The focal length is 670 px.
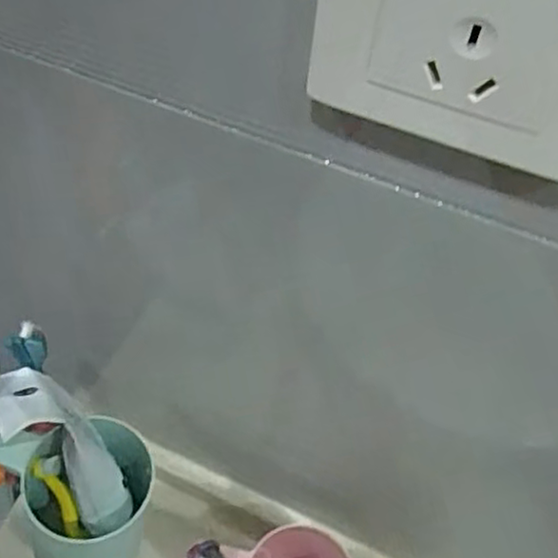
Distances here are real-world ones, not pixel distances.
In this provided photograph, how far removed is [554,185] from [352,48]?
0.071 meters

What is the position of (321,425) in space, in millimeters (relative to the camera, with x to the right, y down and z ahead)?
(33, 112, 543)

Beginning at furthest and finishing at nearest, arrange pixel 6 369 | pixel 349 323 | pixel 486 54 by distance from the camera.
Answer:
pixel 349 323 → pixel 6 369 → pixel 486 54

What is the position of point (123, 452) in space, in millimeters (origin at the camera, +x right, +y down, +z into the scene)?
(-98, 107, 433)

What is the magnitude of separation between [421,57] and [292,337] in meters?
0.363

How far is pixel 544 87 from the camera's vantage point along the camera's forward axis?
0.556ft

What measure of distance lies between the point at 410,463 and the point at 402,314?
0.124 meters

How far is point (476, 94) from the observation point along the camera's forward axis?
0.179 m

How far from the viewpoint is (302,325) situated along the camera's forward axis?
51.8 centimetres

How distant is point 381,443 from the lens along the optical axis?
1.784 ft

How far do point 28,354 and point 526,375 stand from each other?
35.1 cm

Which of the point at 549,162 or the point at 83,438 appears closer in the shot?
the point at 549,162

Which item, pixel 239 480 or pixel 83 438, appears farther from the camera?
pixel 239 480

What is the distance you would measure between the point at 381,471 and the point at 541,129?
0.415m

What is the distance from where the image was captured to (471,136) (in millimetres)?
191

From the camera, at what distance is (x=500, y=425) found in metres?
0.528

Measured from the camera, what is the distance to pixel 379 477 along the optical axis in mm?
550

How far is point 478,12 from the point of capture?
16.0cm

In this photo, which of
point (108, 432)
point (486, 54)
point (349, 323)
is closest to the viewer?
point (486, 54)

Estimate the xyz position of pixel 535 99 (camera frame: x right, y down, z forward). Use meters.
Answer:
(0.067, -0.048, 0.173)

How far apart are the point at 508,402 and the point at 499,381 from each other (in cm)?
1.7

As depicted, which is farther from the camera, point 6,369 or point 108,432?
point 108,432

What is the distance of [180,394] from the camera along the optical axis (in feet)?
1.805
